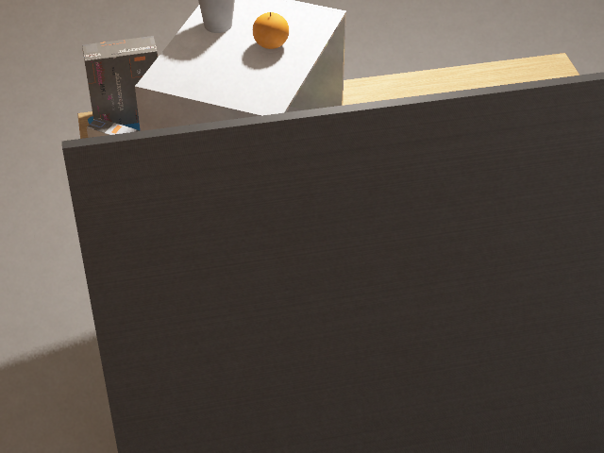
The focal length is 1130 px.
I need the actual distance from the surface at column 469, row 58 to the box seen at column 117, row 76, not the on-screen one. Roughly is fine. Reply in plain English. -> Just about 1.9 meters.
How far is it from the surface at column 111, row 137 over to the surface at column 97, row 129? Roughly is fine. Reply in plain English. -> Approximately 0.8 meters.
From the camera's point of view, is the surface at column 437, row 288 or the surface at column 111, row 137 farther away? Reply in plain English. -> Looks like the surface at column 437, row 288.
